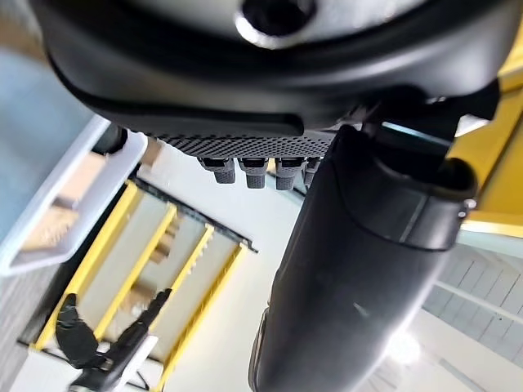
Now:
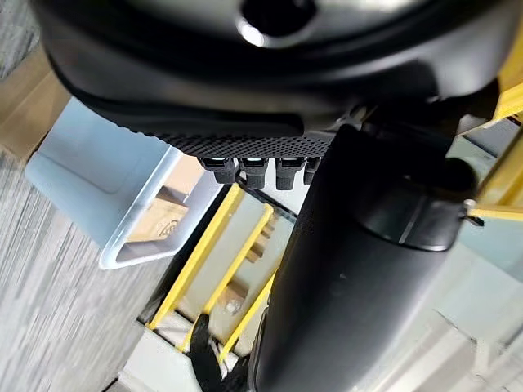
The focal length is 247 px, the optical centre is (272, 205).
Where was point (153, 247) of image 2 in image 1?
[44, 254]
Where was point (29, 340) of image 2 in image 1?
out of view
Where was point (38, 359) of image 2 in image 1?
out of view
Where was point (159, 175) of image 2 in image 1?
[52, 185]
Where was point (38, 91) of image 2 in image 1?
out of view
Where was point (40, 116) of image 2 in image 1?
out of view
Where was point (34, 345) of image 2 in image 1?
out of view
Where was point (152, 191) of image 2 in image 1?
[45, 199]
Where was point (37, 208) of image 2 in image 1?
out of view
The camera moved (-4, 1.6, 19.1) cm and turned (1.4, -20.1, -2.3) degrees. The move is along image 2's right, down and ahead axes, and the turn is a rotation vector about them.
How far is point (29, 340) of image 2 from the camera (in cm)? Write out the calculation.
In image 1: out of view, so can't triangulate
Depth ≈ 119.1 cm
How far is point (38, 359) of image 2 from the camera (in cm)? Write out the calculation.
In image 1: out of view, so can't triangulate
Depth ≈ 132.9 cm
